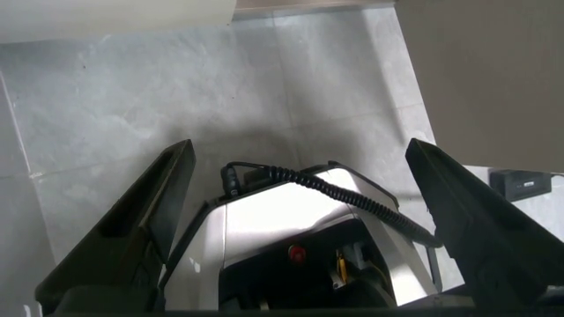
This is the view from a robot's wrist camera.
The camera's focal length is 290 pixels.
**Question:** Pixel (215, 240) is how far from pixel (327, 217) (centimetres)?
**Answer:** 17.9 centimetres

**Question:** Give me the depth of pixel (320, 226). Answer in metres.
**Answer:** 0.462 metres

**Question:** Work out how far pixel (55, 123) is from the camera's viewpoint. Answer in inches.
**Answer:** 22.3 inches

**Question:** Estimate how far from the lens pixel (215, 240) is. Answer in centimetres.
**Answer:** 43.2 centimetres

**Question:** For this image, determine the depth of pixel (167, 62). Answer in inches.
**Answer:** 24.0 inches

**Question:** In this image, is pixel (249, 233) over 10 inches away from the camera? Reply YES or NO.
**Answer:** YES

